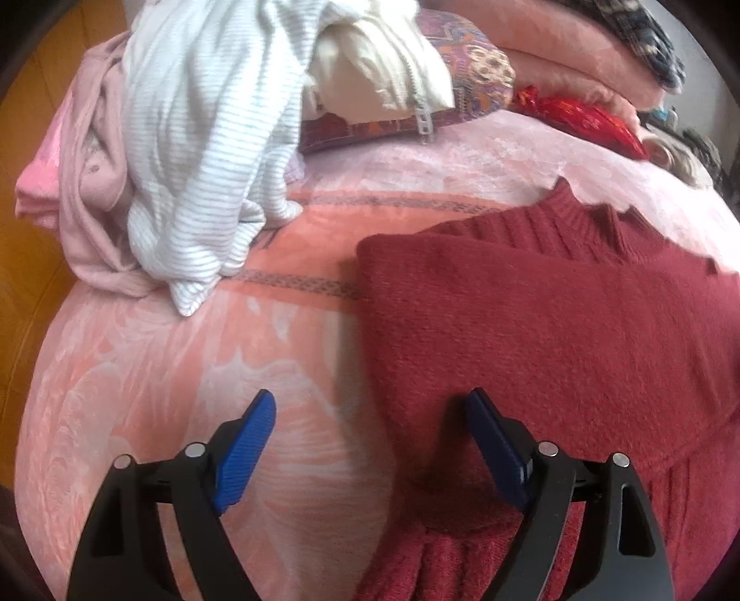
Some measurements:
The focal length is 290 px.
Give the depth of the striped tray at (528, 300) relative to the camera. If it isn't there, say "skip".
skip
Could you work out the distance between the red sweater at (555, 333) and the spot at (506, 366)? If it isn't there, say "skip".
Somewhere around 1.4 in.
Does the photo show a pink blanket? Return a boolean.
True
